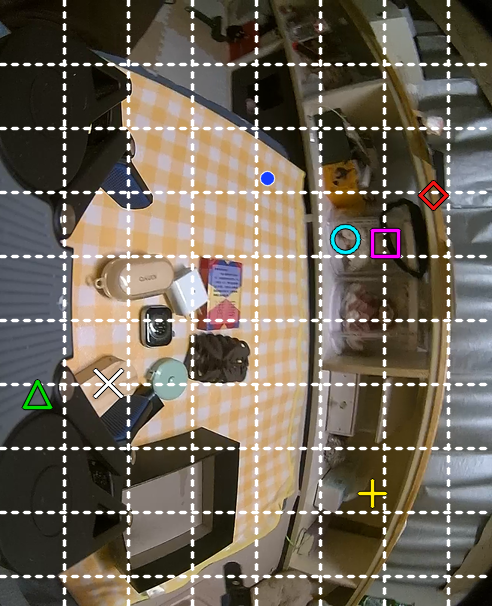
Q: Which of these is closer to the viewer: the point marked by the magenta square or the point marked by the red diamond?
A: point marked by the red diamond
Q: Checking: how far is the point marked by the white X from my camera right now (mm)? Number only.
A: 252
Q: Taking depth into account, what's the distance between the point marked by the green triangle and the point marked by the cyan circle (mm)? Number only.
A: 701
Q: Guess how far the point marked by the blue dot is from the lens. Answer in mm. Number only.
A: 437
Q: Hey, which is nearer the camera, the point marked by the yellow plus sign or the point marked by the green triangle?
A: point marked by the green triangle
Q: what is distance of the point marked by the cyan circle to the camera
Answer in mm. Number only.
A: 628
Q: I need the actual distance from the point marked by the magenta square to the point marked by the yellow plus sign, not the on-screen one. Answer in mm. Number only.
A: 786
